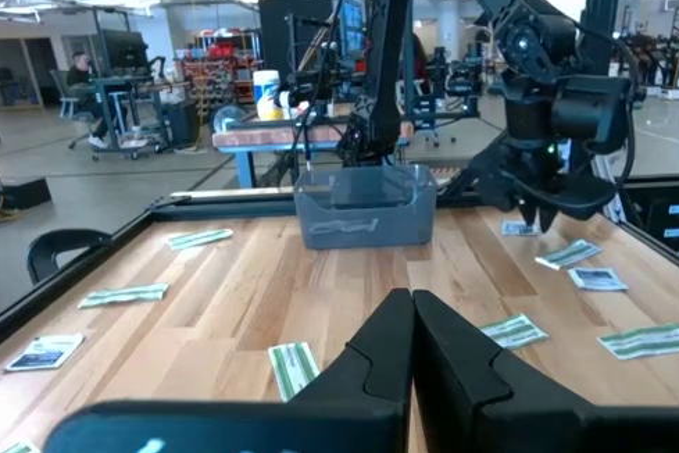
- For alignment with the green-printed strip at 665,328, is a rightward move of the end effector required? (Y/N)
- Y.
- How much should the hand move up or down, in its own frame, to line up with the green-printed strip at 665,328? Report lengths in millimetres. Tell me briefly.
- Shift 167 millimetres down.
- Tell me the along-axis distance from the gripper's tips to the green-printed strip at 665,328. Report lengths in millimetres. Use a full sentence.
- Along where the gripper points, the separation between its tips and the green-printed strip at 665,328 is 266 millimetres.
